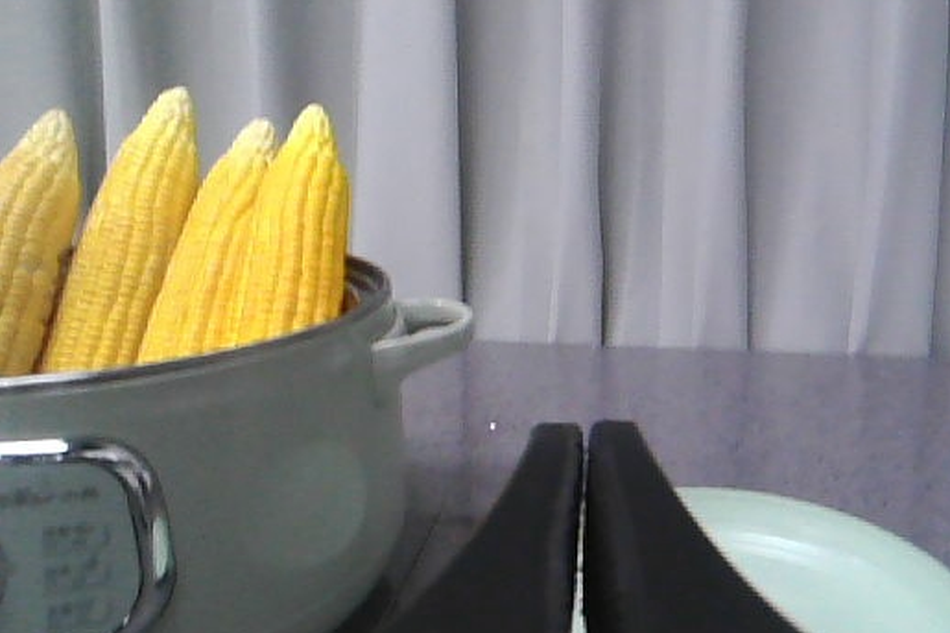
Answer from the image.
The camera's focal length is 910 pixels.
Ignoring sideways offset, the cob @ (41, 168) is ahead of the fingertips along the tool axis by 31.6 cm.
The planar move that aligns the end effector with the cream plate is 11.8 cm right and 19.9 cm down.
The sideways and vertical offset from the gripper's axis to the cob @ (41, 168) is 24.8 cm left and 4.2 cm down.
